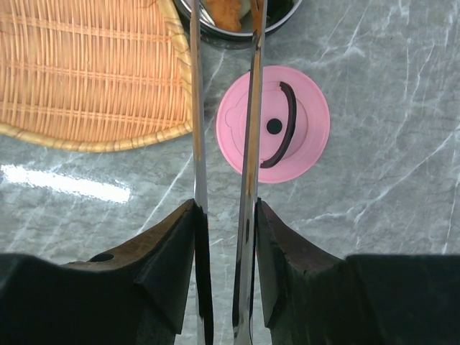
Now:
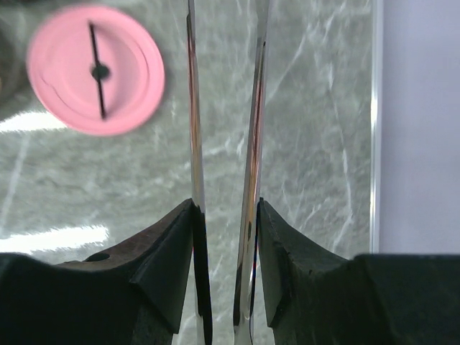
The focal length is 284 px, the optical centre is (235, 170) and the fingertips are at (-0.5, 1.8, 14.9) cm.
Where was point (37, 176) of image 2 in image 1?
[184, 196]
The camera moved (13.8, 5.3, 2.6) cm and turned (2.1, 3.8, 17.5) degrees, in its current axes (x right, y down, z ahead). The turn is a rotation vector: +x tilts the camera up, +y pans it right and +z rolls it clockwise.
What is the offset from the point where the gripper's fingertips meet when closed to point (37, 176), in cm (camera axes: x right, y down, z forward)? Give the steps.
Match in image 1: (184, 196)
Lens distortion: small
With the camera's turn undone = (184, 196) rotated by (-2.1, -3.8, -17.5) degrees = (176, 224)
Disparity in x = 176 - 37 = 139 px
Pixels from centre = 176 - 235 = -59 px
Depth = (focal length * move right - pixels from centre * move ahead) / disparity = (284 * 13.8 - (-59) * 2.6) / 139 = (3919.2 - (-153.4)) / 139 = 4072.6 / 139 = 29.3 cm
Right of the camera ~ -20.8 cm
Down from the camera ~ 0.6 cm
From the fingertips = (right, down, depth) - fingertips = (-20.8, 0.6, 29.3) - (-0.5, 1.8, 14.9) = (-20.3, -1.2, 14.4) cm
Between the fingers? no
